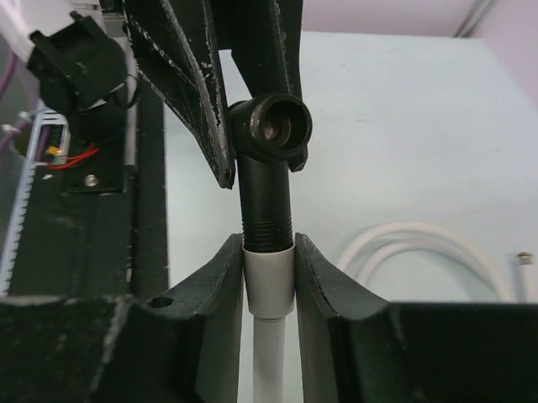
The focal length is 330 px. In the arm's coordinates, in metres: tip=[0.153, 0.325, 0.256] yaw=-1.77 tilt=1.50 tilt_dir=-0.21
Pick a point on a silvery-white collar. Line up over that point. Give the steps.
Silvery-white collar: at (269, 273)
Spot straight below the gripper: (270, 241)
Error right in the image ≈ -0.002 m
Error up in the image ≈ -0.022 m
Image right, in the arm's axes = (cos(yaw), sin(yaw)) = (cos(-1.77), sin(-1.77)) = (-0.198, -0.980)
Image up, in the arm's axes = (-sin(yaw), cos(yaw)) = (0.980, -0.198)
Move = error right · image right + error up · image up = -0.002 · (-0.198, -0.980) + (-0.022) · (0.980, -0.198) = (-0.021, 0.006) m
New position = tip + move = (0.153, 0.325) + (-0.021, 0.006) = (0.132, 0.331) m
Length of the move = √((-0.021)² + 0.006²) = 0.022 m
Lined up already (within 0.02 m)? 0.022 ≥ 0.02, so no
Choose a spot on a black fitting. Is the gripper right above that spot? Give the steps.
Black fitting: at (267, 189)
Spot straight below the gripper: (270, 241)
Error right in the image ≈ -0.006 m
Error up in the image ≈ 0.002 m
Image right, in the arm's axes = (cos(yaw), sin(yaw)) = (cos(-1.77), sin(-1.77)) = (-0.198, -0.980)
Image up, in the arm's axes = (-sin(yaw), cos(yaw)) = (0.980, -0.198)
Move = error right · image right + error up · image up = -0.006 · (-0.198, -0.980) + 0.002 · (0.980, -0.198) = (0.003, 0.005) m
New position = tip + move = (0.153, 0.325) + (0.003, 0.005) = (0.156, 0.330) m
Length of the move = √(0.003² + 0.005²) = 0.006 m
Lined up (within 0.02 m)? 0.006 < 0.02, so yes
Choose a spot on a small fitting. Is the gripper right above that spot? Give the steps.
Small fitting: at (524, 259)
Spot straight below the gripper: (270, 241)
Error right in the image ≈ 0.372 m
Error up in the image ≈ 0.113 m (measured parallel to the ground, though from here the point appears below the landing spot)
Image right, in the arm's axes = (cos(yaw), sin(yaw)) = (cos(-1.77), sin(-1.77)) = (-0.198, -0.980)
Image up, in the arm's axes = (-sin(yaw), cos(yaw)) = (0.980, -0.198)
Move = error right · image right + error up · image up = 0.372 · (-0.198, -0.980) + 0.113 · (0.980, -0.198) = (0.037, -0.387) m
New position = tip + move = (0.153, 0.325) + (0.037, -0.387) = (0.190, -0.062) m
Length of the move = √(0.037² + (-0.387)²) = 0.389 m
Lined up (within 0.02 m)? 0.389 ≥ 0.02, so no
